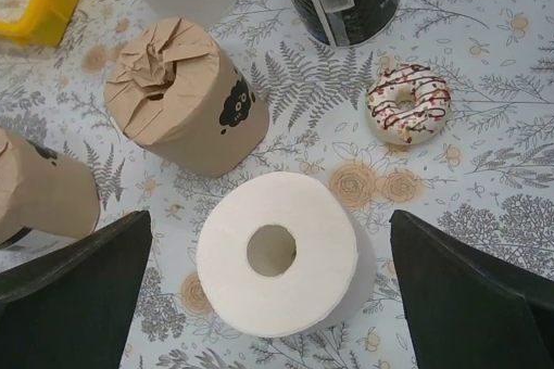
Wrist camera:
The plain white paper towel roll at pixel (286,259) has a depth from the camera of 11.6 inches.
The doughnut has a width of 2.6 inches.
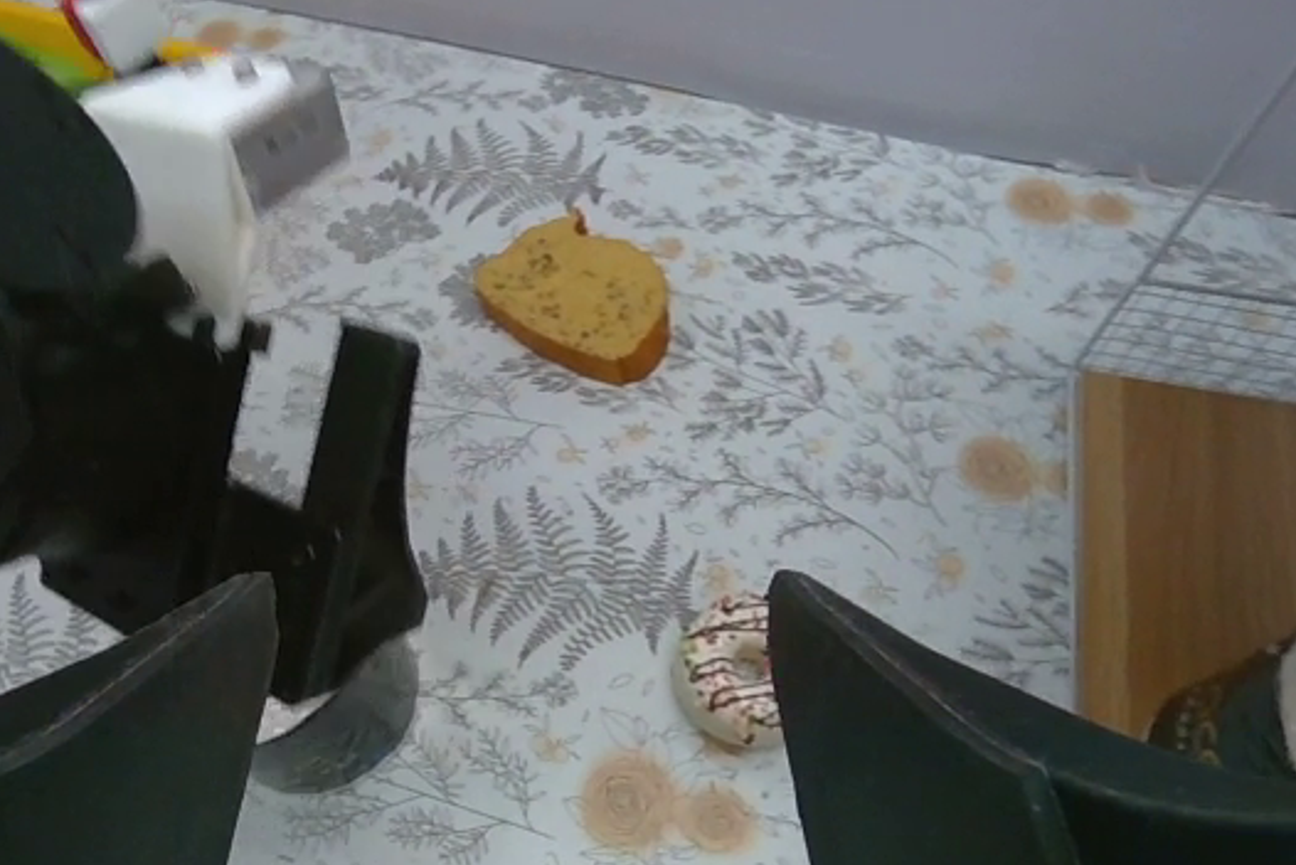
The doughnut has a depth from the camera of 17.2 inches.
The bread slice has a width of 4.5 inches.
